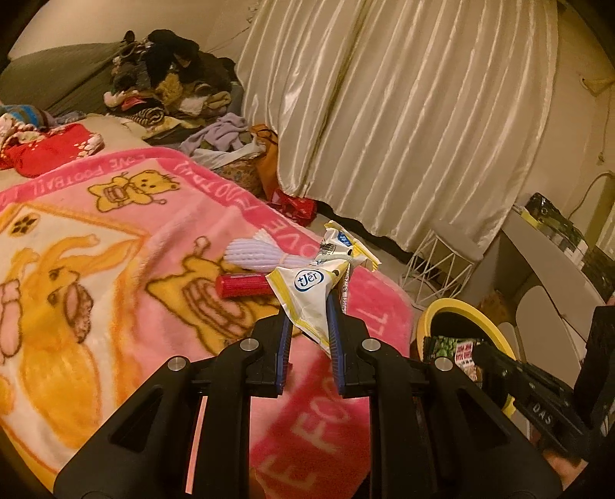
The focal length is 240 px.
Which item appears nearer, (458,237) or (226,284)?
(226,284)

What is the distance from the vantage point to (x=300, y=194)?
5.171 ft

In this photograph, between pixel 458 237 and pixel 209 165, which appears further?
pixel 209 165

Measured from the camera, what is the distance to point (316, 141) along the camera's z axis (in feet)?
4.61

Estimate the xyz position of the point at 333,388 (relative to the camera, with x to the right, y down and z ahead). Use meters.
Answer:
(0.028, 0.159, 0.223)

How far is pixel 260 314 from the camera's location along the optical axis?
277mm

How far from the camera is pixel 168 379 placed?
0.06 meters

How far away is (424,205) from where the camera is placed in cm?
130.4

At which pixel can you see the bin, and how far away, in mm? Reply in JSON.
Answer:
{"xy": [457, 311], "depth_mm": 396}

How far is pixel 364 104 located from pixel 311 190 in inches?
26.69

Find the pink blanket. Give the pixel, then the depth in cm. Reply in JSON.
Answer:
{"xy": [154, 246], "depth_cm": 27.6}

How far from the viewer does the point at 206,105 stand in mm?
1380

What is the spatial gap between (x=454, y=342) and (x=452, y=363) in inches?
4.95

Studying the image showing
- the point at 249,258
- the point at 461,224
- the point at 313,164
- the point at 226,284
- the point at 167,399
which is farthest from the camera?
the point at 313,164

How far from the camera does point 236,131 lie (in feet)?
4.43

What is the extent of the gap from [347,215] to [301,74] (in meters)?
1.01

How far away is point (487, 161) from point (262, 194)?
4.956 feet

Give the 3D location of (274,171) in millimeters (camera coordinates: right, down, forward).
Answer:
(-218, -469, 1471)

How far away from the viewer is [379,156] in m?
1.33
